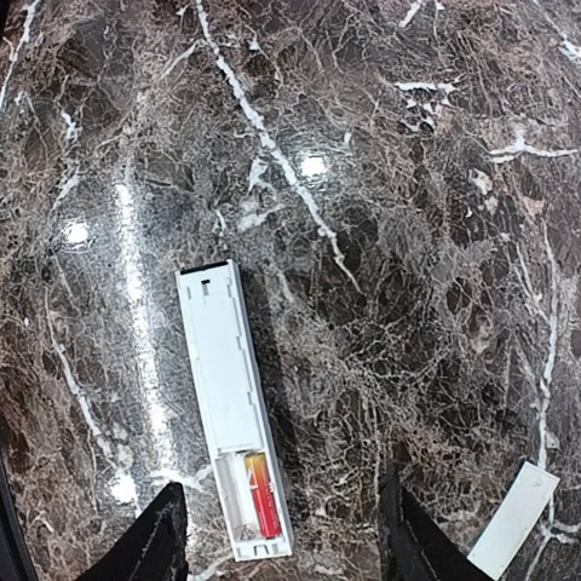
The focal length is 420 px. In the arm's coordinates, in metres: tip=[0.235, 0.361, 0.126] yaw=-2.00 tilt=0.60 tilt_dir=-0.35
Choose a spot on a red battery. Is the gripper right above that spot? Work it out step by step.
Red battery: pixel (260, 484)
Going straight down, the gripper lands at: (295, 426)
Gap right in the picture ≈ -0.016 m
Gap up in the picture ≈ -0.026 m
Picture right, in the arm's axes = (cos(yaw), sin(yaw)) = (cos(-2.00), sin(-2.00)) = (-0.416, -0.909)
Picture up, in the arm's axes = (-sin(yaw), cos(yaw)) = (0.909, -0.416)
Move = gap right × picture right + gap up × picture up = -0.016 × (-0.416, -0.909) + (-0.026) × (0.909, -0.416) = (-0.017, 0.025) m
New position = tip + move = (0.235, 0.361) + (-0.017, 0.025) = (0.218, 0.386) m
Distance to move = √((-0.017)² + 0.025²) = 0.030 m
Lined up (within 0.02 m)? 0.030 ≥ 0.02, so no
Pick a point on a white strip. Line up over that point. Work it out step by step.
White strip: pixel (531, 489)
Going straight down, the gripper lands at: (295, 426)
Gap right in the picture ≈ 0.134 m
Gap up in the picture ≈ -0.046 m
Picture right, in the arm's axes = (cos(yaw), sin(yaw)) = (cos(-2.00), sin(-2.00)) = (-0.416, -0.909)
Picture up, in the arm's axes = (-sin(yaw), cos(yaw)) = (0.909, -0.416)
Move = gap right × picture right + gap up × picture up = 0.134 × (-0.416, -0.909) + (-0.046) × (0.909, -0.416) = (-0.098, -0.103) m
New position = tip + move = (0.235, 0.361) + (-0.098, -0.103) = (0.137, 0.258) m
Distance to move = √((-0.098)² + (-0.103)²) = 0.142 m
Already lined up (within 0.02 m)? 0.142 ≥ 0.02, so no
